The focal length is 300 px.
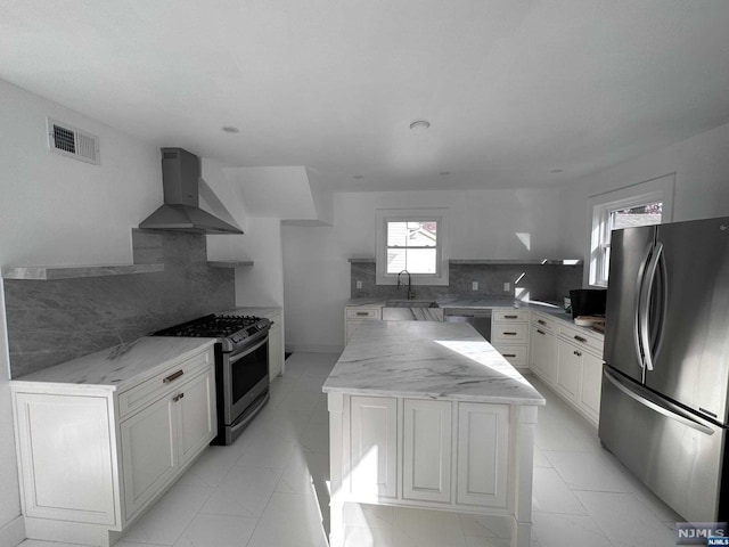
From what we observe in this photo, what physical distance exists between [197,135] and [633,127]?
3.26 m

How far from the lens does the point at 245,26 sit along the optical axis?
1.19m

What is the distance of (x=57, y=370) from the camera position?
5.57ft

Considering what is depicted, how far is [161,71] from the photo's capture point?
1482mm

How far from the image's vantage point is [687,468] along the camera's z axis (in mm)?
1672

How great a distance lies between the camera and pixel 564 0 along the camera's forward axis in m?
1.07

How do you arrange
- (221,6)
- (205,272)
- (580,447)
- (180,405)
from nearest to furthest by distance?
(221,6), (180,405), (580,447), (205,272)

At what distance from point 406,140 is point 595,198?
102 inches

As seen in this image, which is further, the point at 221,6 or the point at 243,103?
the point at 243,103

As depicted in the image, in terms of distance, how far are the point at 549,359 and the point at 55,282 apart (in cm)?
433

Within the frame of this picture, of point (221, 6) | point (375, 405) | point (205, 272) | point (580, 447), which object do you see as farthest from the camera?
point (205, 272)

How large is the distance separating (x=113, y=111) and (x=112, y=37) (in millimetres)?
869

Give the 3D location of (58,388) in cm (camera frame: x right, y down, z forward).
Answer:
(-160, 60, 155)

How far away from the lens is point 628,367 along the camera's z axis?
2.09 meters

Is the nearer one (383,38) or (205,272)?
(383,38)

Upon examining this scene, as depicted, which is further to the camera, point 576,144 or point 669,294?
point 576,144

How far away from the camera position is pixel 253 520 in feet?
5.73

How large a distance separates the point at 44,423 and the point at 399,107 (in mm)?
2680

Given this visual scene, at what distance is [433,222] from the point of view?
4.53 m

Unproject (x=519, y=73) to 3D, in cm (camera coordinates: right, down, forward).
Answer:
(79, -102, 150)

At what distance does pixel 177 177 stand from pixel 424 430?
9.21ft

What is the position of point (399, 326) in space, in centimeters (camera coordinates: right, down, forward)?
(31, 47, 262)

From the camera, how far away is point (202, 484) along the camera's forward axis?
2.04 m
